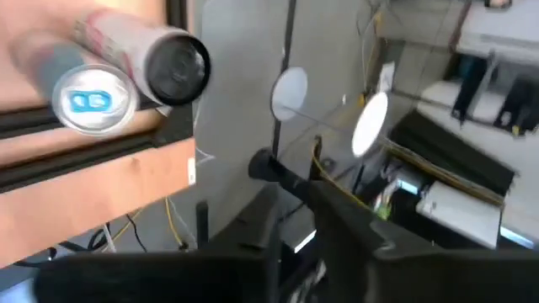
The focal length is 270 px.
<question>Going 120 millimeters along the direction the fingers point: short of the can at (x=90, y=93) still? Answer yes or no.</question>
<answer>No</answer>
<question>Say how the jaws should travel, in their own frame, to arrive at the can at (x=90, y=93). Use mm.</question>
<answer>129 millimeters left, 27 millimeters up and 88 millimeters forward</answer>
